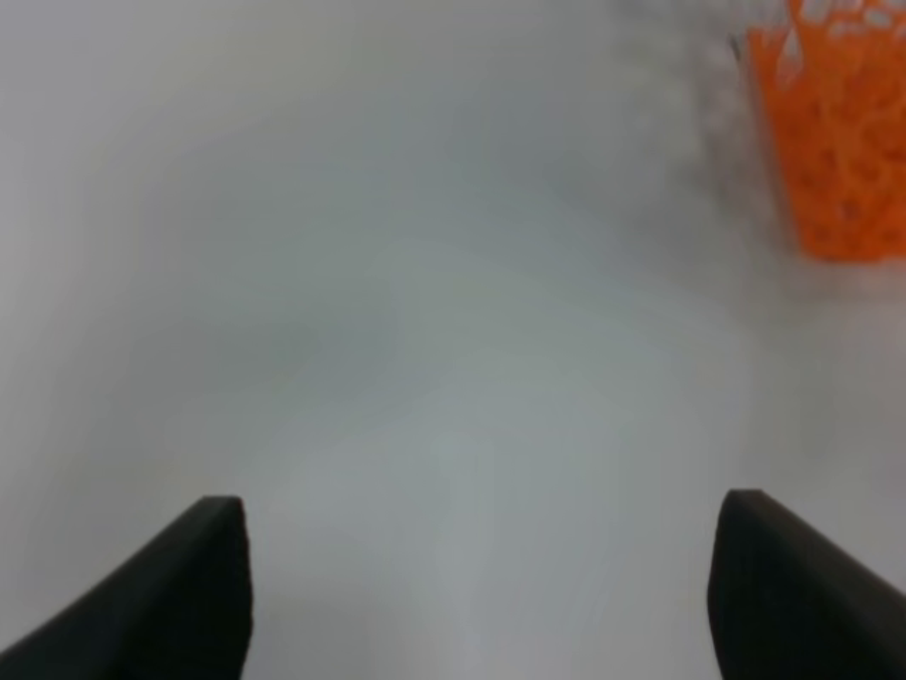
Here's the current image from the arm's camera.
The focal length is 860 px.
| the rack at (841, 142) lateral displacement relative to the gripper | 18 centimeters to the right |
| remaining stroke from fingertips to the rack at (841, 142) | 30 centimeters |
